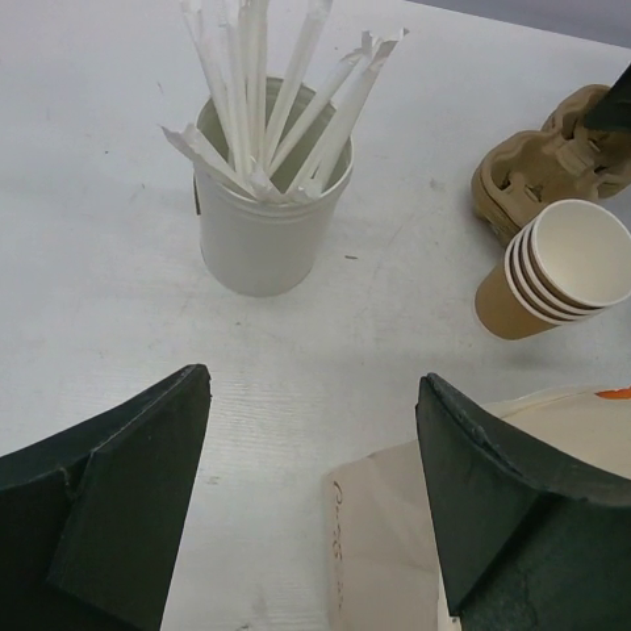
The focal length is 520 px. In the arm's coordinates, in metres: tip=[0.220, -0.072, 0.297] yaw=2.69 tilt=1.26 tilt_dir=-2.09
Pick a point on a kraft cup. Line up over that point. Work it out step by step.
Kraft cup: at (584, 250)
Where the gripper would land: (254, 469)
Offset right in the picture ≈ 0.240 m
Offset up in the picture ≈ 0.162 m
Picture right, in the arm's axes = (cos(yaw), sin(yaw)) = (cos(2.69), sin(2.69)) = (-0.900, 0.436)
Picture up, in the arm's axes = (-sin(yaw), cos(yaw)) = (-0.436, -0.900)
Move = offset right · picture right + offset up · picture up = 0.240 · (-0.900, 0.436) + 0.162 · (-0.436, -0.900) = (-0.287, -0.041) m
Goal = tip + move = (0.220, -0.072) + (-0.287, -0.041) = (-0.067, -0.113) m
Length of the move = √((-0.287)² + (-0.041)²) = 0.290 m
Lined up before the move (within 0.02 m)? 0.290 ≥ 0.02, so no
